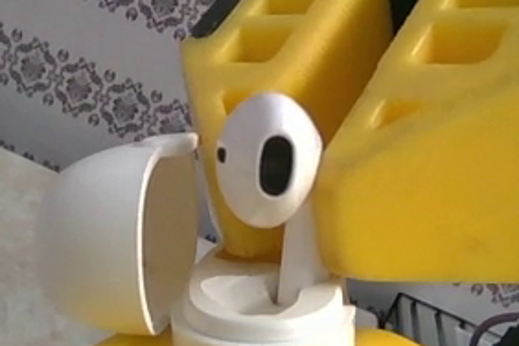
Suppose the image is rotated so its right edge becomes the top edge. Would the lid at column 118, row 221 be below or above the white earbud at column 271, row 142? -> below
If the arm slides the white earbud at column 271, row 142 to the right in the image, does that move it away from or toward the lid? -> away from
